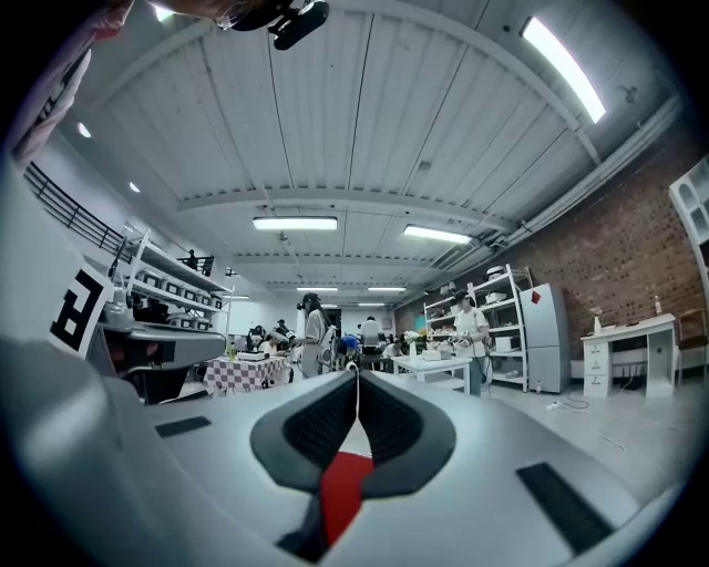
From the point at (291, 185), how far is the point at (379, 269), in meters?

It comes to 2.959 meters.

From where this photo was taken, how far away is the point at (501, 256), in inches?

I'd estimate 110.6 inches.

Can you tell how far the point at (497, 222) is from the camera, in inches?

90.7 inches, roughly.

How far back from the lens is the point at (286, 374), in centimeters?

It's roughly 216.7 centimeters from the lens.

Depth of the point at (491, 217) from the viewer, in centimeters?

That's 230.5 centimeters.

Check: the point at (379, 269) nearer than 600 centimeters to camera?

yep

